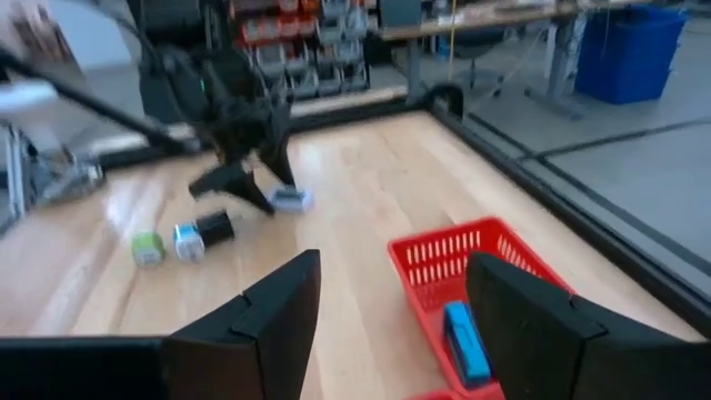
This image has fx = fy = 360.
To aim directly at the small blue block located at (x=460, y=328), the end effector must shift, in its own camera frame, down.
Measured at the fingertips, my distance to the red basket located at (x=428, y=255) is 24 cm.
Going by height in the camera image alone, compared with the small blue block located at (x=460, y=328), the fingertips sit higher.
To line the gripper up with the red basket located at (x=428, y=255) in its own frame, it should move 6 cm right and 11 cm down.
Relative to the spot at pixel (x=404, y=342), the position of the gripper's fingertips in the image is higher.
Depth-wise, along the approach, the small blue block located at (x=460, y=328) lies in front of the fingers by 12 cm.
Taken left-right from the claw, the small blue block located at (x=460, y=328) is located 7 cm right.
